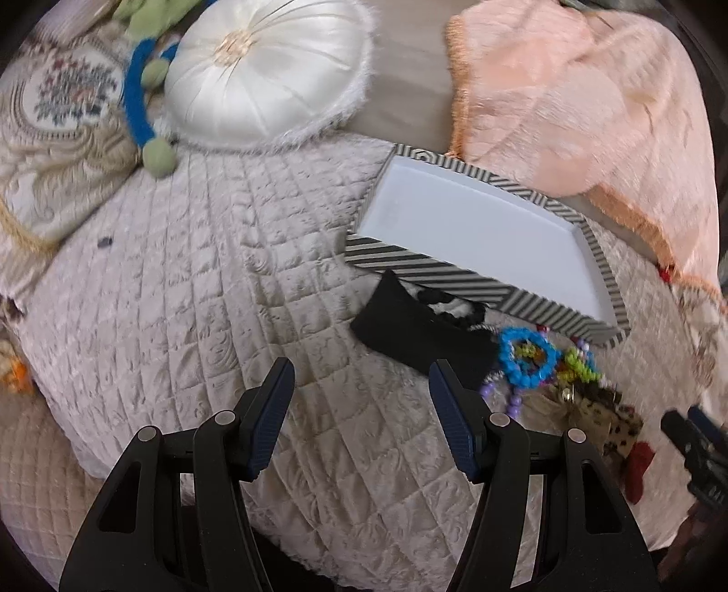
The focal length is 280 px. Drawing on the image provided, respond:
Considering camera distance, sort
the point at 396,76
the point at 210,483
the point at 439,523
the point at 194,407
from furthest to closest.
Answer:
the point at 396,76 > the point at 194,407 > the point at 439,523 > the point at 210,483

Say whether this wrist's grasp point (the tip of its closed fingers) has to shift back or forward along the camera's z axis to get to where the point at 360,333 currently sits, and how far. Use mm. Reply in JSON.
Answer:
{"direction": "forward", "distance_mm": 67}

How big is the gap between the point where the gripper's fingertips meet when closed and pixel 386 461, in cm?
7.9

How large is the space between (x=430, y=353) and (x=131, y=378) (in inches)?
9.44

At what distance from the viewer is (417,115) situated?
43.7cm

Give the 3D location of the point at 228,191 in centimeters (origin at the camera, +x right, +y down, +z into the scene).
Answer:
(-16.7, -13.6, 30.9)

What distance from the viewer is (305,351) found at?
7.97 inches

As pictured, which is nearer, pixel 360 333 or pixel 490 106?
pixel 360 333

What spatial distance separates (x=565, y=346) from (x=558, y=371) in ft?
0.190

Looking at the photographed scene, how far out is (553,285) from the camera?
275 mm

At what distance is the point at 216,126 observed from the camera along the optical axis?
1.081 feet

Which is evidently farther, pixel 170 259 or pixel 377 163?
pixel 377 163

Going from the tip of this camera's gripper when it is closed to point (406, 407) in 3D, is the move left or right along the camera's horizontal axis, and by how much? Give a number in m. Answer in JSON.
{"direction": "right", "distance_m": 0.032}

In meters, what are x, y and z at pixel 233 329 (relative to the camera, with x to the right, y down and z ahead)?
(-0.100, 0.024, 0.203)

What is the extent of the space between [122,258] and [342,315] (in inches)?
10.62

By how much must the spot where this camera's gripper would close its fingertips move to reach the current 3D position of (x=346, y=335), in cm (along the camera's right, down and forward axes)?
(-1.0, -0.6, 8.5)

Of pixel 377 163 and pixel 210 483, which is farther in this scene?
pixel 377 163

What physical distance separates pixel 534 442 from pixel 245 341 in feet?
0.637

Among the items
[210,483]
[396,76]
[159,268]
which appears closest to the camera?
[210,483]

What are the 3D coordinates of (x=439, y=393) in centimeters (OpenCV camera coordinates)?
(3.0, 3.6, 10.1)

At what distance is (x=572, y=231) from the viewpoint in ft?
1.138

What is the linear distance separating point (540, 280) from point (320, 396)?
10.57 inches

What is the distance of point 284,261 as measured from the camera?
25.3 centimetres

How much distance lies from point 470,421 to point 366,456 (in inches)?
4.43

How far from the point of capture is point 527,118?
1.136ft

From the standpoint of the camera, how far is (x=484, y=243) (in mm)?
297

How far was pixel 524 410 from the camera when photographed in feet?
0.608
